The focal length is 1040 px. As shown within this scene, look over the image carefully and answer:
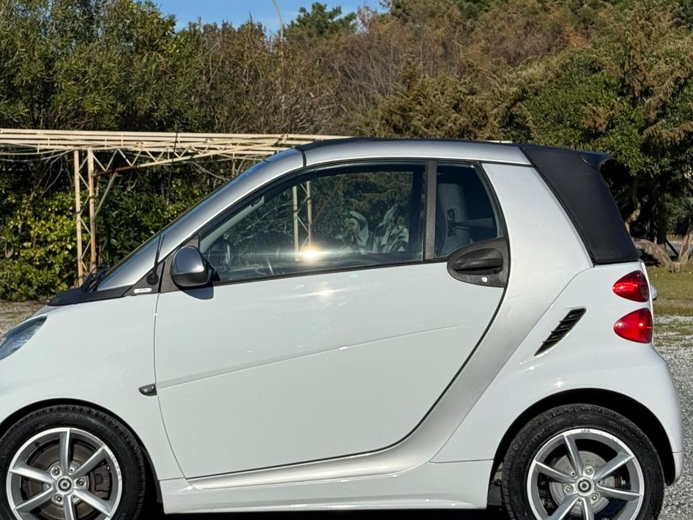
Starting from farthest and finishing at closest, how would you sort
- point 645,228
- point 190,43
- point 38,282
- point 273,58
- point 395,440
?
1. point 645,228
2. point 273,58
3. point 190,43
4. point 38,282
5. point 395,440

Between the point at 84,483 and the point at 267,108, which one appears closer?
the point at 84,483

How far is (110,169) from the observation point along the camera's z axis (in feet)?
54.7

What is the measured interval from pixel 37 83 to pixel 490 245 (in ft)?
47.6

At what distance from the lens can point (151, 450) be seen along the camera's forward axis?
4.47m

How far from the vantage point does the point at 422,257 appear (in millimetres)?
4509

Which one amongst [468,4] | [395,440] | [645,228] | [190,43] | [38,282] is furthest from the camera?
[468,4]

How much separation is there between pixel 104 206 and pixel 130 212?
0.44 m

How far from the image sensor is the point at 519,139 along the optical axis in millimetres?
27396

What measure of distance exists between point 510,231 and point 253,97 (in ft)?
69.1

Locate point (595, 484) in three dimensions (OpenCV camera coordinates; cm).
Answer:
(108, 98, 453)

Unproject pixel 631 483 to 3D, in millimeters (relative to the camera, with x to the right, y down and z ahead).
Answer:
(1238, 971, 4531)

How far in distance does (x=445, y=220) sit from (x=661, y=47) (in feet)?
74.2

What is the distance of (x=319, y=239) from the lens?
14.8 feet

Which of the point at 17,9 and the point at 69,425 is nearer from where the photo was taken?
the point at 69,425

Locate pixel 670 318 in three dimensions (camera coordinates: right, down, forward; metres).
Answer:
(4.74, 0.85, 15.29)

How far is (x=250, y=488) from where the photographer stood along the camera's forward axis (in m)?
4.47

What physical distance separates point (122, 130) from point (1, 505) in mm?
15703

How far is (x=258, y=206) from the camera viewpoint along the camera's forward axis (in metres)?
4.65

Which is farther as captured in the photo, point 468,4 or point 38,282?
point 468,4

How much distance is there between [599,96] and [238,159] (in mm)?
11906

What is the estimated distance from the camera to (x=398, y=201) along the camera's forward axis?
4.66 meters

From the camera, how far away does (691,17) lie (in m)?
55.4
